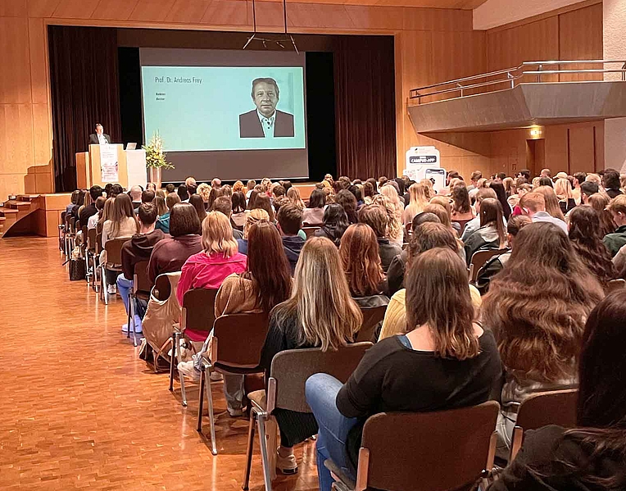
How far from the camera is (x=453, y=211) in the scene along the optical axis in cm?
797

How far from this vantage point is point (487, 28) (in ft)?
79.2

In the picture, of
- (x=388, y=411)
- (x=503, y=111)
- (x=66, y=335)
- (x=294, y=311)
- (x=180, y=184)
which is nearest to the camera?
(x=388, y=411)

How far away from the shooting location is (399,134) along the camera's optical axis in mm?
23971

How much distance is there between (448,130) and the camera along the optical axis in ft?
74.4

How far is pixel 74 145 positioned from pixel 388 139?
877 centimetres

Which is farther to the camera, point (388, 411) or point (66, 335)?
point (66, 335)

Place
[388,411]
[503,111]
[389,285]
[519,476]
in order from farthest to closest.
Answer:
1. [503,111]
2. [389,285]
3. [388,411]
4. [519,476]

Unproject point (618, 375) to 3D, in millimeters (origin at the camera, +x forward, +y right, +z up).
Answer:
(1690, 624, -265)

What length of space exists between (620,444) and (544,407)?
3.57ft

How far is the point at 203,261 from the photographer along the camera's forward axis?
18.0 ft

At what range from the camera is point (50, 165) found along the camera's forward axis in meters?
20.8

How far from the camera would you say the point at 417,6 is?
2354cm

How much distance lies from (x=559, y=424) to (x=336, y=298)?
118cm

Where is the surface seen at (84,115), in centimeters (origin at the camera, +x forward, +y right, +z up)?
(2126, -580, 329)

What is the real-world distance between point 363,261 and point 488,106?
50.4 feet

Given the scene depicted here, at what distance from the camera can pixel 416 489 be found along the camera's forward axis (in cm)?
275

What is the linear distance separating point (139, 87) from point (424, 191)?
50.4ft

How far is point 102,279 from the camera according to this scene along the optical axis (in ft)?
33.9

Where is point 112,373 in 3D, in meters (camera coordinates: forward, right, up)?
(6.56, -1.58, -1.01)

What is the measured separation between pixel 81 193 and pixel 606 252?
449 inches

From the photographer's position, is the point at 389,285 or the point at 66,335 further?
the point at 66,335

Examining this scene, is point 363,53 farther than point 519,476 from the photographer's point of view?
Yes
